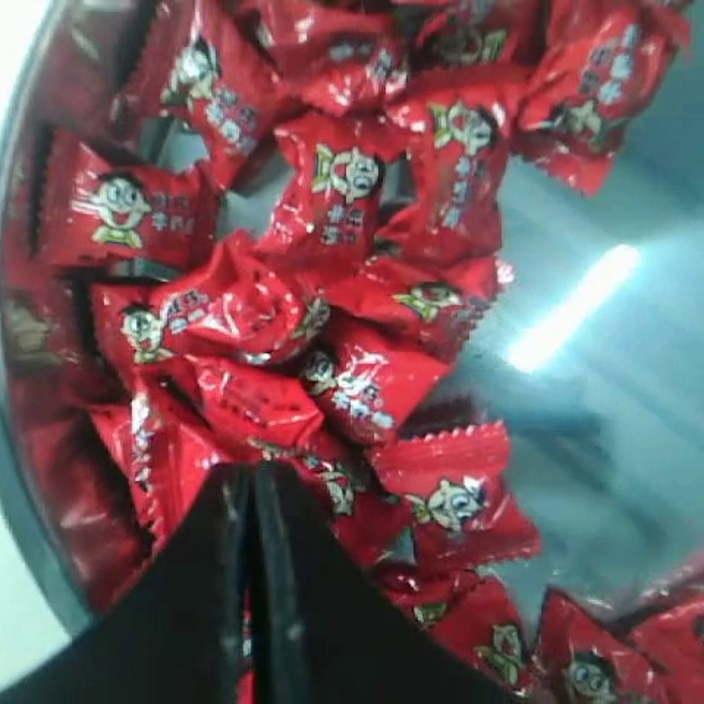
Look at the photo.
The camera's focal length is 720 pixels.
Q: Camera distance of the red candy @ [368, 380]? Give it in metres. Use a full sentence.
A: Relative to the camera, the red candy @ [368, 380] sits at a depth of 0.154 metres.
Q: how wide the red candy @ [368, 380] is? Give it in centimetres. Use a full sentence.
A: Measured across, the red candy @ [368, 380] comes to 2.4 centimetres.
